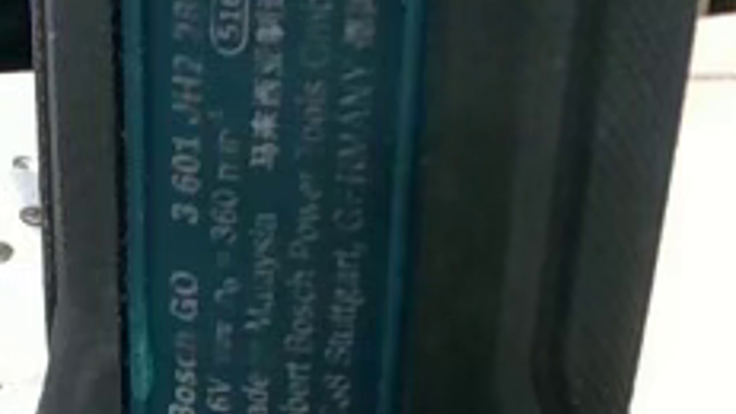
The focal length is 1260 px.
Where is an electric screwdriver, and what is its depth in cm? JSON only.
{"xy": [368, 11], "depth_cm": 5.8}
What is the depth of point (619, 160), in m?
0.062
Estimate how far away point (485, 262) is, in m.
0.061
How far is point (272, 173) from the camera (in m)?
0.060
